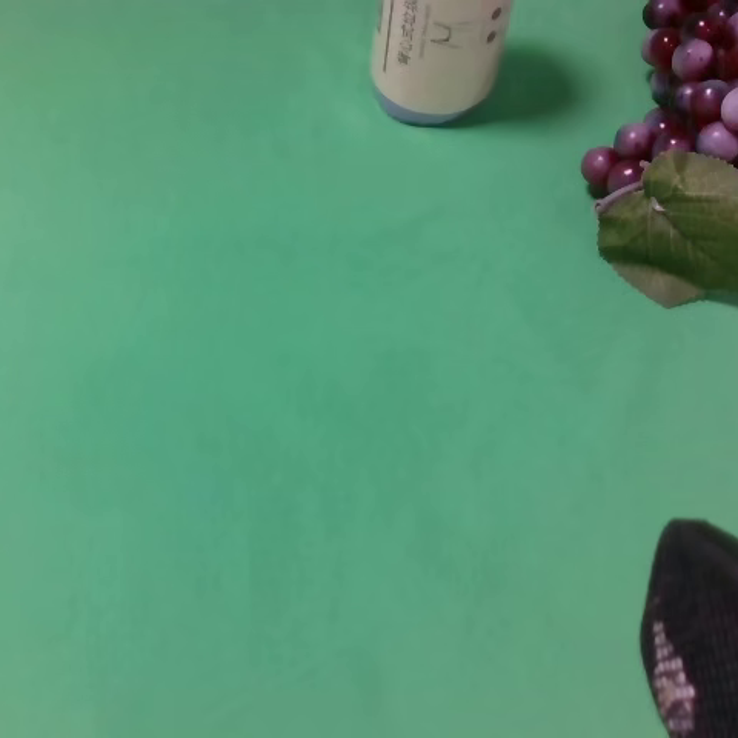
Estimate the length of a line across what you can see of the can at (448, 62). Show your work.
Real span ≈ 5.9 cm
Endpoints: (371, 62), (498, 62)
Apparent span = 498 - 371 = 127 px
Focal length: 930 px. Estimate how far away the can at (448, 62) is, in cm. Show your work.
Depth = focal length * real span / apparent span = 930 * 5.9 / 127 = 43.2 cm
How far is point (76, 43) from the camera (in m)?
0.498
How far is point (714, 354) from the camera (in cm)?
39.2
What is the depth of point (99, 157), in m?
0.454
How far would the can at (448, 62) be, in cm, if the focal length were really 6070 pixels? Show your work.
Depth = focal length * real span / apparent span = 6070 * 5.9 / 127 = 282.0 cm
